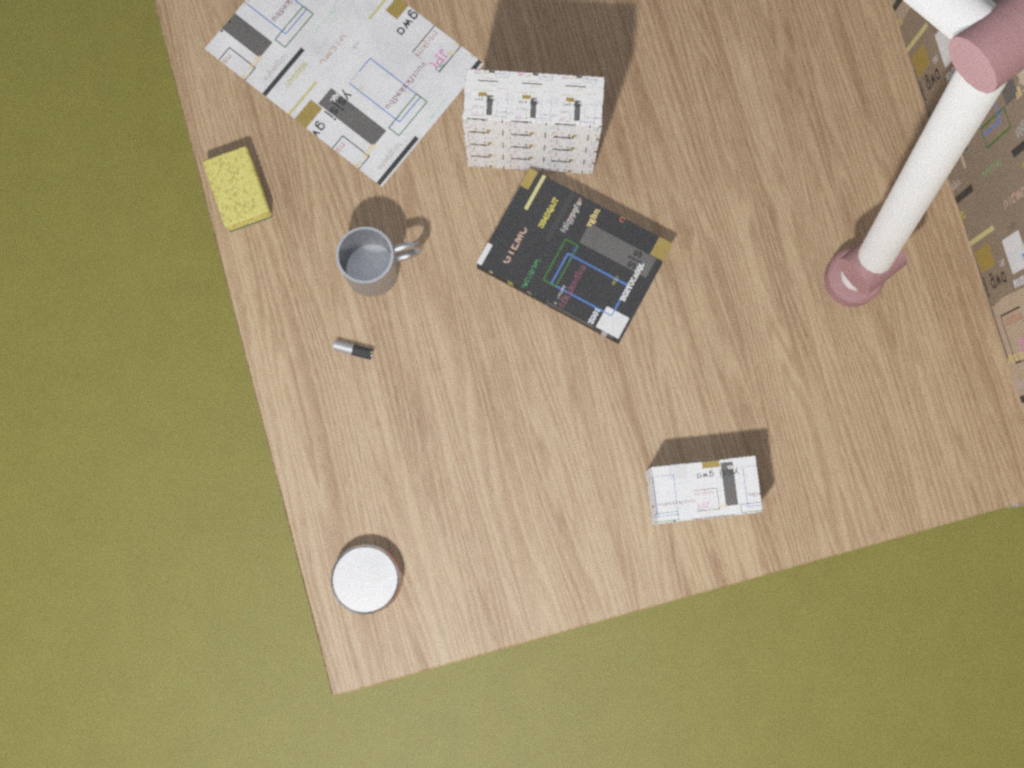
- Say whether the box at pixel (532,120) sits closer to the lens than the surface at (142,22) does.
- yep
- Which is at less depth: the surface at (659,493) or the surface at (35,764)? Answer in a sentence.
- That's the surface at (659,493).
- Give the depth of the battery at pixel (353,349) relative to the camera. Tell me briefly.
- Roughly 1.78 meters.
